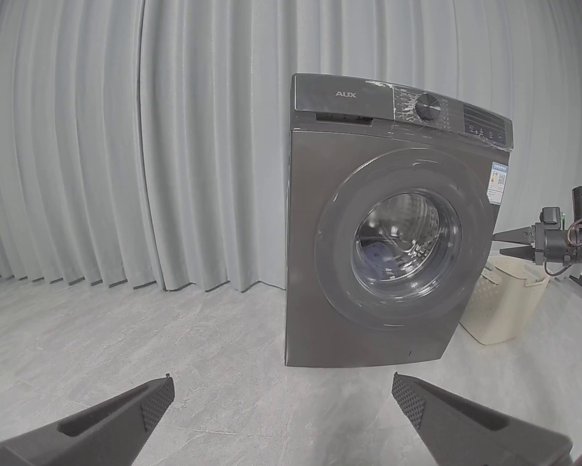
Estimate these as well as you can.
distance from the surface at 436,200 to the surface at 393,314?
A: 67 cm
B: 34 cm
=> B: 34 cm
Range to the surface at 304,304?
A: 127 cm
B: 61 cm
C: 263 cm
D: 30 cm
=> B: 61 cm
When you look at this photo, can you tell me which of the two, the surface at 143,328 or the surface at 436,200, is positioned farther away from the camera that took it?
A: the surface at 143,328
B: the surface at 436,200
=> A: the surface at 143,328
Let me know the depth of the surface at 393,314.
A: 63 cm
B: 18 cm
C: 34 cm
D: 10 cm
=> A: 63 cm
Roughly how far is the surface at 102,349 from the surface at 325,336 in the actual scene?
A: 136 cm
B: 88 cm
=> B: 88 cm
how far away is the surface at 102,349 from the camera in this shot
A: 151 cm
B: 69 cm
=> B: 69 cm
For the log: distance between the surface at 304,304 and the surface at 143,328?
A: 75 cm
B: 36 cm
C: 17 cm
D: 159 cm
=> A: 75 cm
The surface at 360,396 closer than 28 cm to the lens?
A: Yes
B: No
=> B: No
